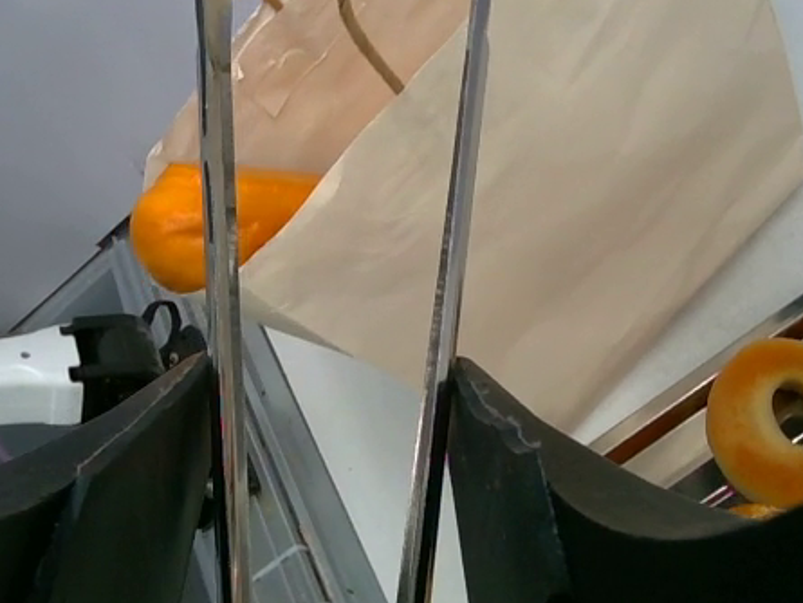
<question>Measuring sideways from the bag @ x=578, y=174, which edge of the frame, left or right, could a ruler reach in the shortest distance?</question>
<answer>right</answer>
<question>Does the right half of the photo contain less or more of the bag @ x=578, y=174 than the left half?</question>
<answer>more</answer>
